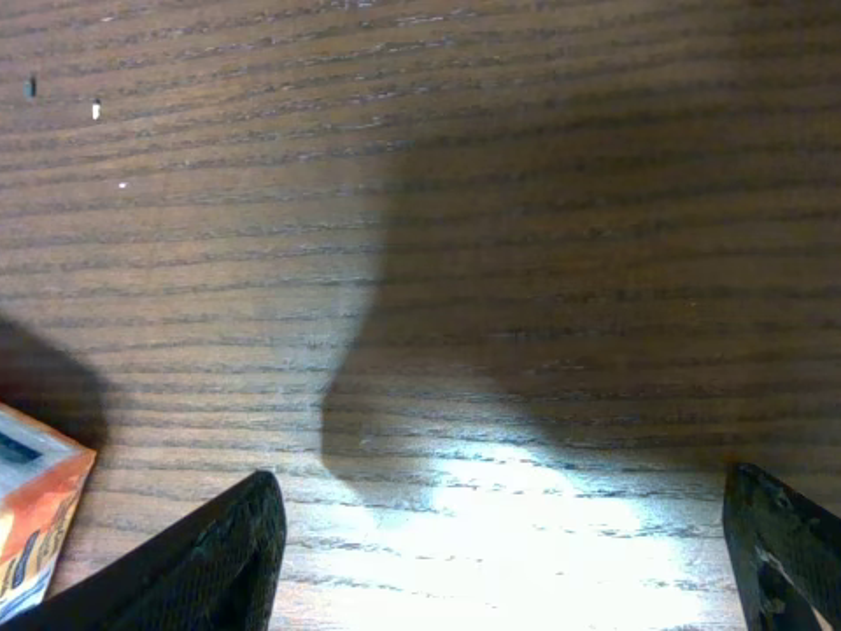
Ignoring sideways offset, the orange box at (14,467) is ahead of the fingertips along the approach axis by 0.9 cm.
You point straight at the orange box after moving 8.7 cm to the left and 0.3 cm up.
